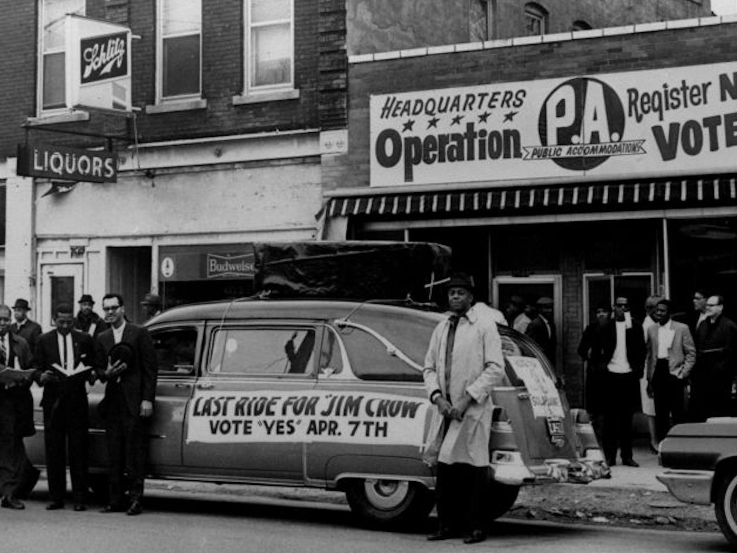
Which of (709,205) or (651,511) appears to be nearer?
(651,511)

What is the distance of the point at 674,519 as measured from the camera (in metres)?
10.9

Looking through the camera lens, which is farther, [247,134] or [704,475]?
[247,134]

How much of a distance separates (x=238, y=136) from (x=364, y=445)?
30.0ft

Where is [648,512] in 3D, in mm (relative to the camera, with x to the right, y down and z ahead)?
(2454, 2067, 11205)

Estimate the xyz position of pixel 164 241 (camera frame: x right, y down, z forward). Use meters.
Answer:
(-3.03, -0.52, 19.01)

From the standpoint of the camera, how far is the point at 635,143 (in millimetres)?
15505

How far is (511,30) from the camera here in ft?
70.5

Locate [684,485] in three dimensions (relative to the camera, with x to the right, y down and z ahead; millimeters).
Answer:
(2236, 1476, 9033)

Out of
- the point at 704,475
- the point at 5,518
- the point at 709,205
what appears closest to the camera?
the point at 704,475

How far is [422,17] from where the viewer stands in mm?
19175

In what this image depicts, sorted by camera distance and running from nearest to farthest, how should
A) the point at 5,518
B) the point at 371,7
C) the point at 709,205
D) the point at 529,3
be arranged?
the point at 5,518 → the point at 709,205 → the point at 371,7 → the point at 529,3

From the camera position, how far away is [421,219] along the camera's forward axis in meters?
16.9

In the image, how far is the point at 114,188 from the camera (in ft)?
64.1

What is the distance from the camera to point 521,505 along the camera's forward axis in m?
11.6

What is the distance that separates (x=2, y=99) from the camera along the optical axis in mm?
20885

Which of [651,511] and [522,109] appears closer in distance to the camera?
[651,511]

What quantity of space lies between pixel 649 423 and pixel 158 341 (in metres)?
6.92

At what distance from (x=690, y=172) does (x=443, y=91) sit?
346 centimetres

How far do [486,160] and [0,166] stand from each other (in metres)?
8.65

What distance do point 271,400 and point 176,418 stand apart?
984 millimetres

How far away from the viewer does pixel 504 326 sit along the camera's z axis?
10673mm

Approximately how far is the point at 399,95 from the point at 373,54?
0.89 meters
